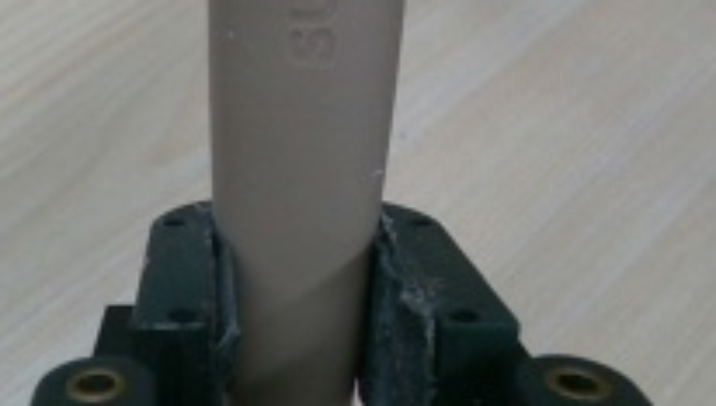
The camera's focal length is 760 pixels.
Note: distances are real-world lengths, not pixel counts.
Pixel (144, 116) is how far from pixel (356, 383)? A rough figure will do. Answer: 184 mm
Under 680 mm from the camera, pixel (140, 46)? Answer: Yes
Can you see whether pixel (144, 116) or pixel (126, 366) is farther from the camera? Answer: Pixel (144, 116)
Is it more than 40 mm from the camera to pixel (290, 307)? Answer: Yes
In terms of distance from the camera, does pixel (502, 265) exceed pixel (356, 383)? Answer: Yes
